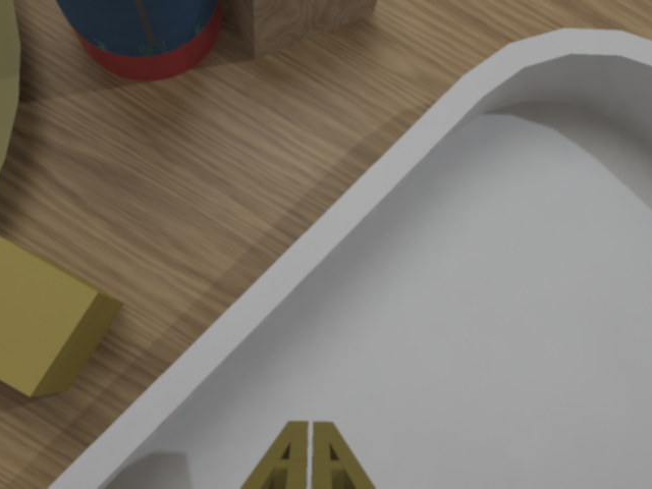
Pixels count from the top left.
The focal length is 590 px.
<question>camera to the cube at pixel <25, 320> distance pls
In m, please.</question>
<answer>0.140 metres</answer>
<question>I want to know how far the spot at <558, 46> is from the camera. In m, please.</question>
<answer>0.163 metres</answer>
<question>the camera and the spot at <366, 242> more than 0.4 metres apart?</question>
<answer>nope</answer>
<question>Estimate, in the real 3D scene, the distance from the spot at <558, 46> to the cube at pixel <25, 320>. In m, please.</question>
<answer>0.155 metres</answer>
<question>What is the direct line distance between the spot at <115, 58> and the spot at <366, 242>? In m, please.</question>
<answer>0.091 metres</answer>
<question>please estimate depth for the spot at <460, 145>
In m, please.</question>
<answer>0.188 metres</answer>
